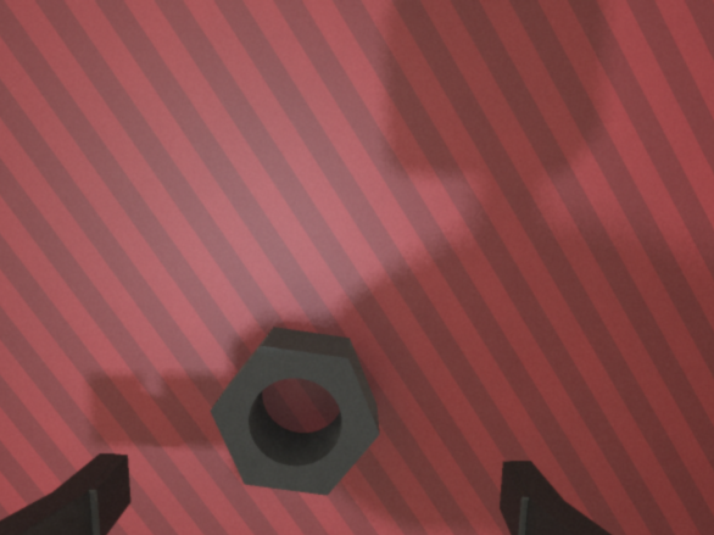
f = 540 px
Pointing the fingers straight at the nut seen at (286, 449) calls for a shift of 0.4 inches to the left and 0.0 inches up.
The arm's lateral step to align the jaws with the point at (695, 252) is 4.2 inches to the right.
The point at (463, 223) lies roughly 3.1 inches from the fingertips.
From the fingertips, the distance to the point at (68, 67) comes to 5.0 inches.
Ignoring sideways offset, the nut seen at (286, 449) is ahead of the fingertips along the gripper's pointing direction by 0.6 inches.
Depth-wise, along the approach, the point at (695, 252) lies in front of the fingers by 1.1 inches.
